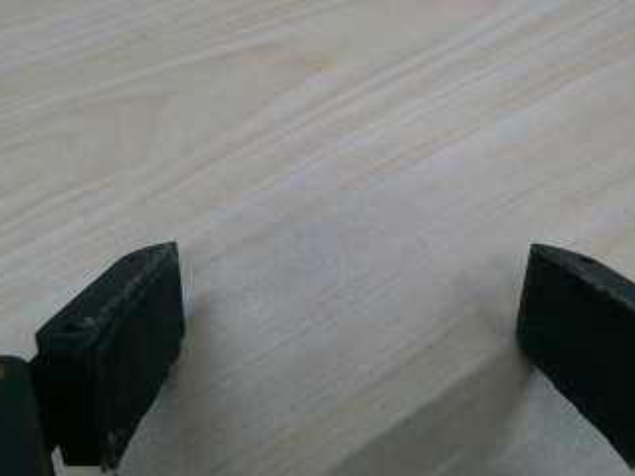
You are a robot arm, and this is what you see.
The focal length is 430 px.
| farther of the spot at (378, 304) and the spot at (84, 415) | The spot at (378, 304). |
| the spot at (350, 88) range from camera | 146 millimeters. |
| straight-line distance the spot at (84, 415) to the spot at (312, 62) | 129 millimeters. |
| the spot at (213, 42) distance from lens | 156 millimeters. |
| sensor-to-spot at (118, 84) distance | 147 millimeters. |
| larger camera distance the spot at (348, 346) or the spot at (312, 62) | The spot at (312, 62). |
